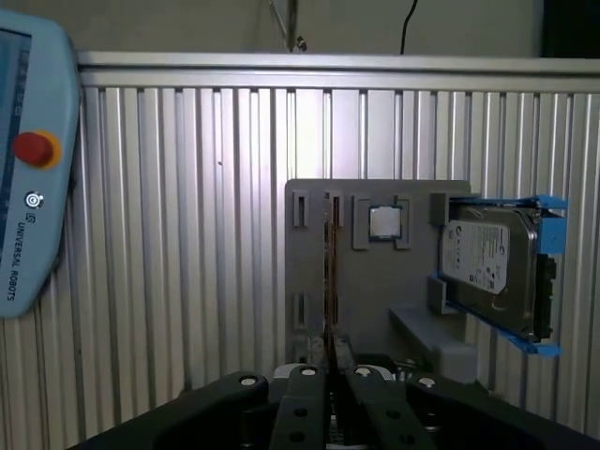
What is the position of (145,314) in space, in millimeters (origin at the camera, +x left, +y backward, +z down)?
(171, -408, 94)

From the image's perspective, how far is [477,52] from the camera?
3.831ft

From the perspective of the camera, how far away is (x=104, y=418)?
1.360 feet

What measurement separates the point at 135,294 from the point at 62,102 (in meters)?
0.21

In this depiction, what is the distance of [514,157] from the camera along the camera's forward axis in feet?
1.36

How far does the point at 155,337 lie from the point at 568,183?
19.74 inches

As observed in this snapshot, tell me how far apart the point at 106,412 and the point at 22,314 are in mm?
143

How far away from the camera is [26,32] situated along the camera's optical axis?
0.35m

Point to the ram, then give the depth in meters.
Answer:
(330, 272), 0.401 meters

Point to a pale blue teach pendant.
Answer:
[23, 159]

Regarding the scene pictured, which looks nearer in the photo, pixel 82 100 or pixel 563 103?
pixel 82 100

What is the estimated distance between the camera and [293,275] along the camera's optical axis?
0.40m

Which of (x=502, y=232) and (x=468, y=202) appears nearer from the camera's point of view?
(x=502, y=232)

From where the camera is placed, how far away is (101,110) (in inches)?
15.28

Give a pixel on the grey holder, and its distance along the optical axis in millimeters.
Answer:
(314, 282), 405 millimeters

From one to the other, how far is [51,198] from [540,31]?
4.750 ft

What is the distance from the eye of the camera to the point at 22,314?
14.61 inches

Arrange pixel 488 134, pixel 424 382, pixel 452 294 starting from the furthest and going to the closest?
pixel 488 134 > pixel 452 294 > pixel 424 382

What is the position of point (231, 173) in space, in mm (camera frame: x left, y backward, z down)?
(75, -399, -60)

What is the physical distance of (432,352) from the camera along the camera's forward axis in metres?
0.29
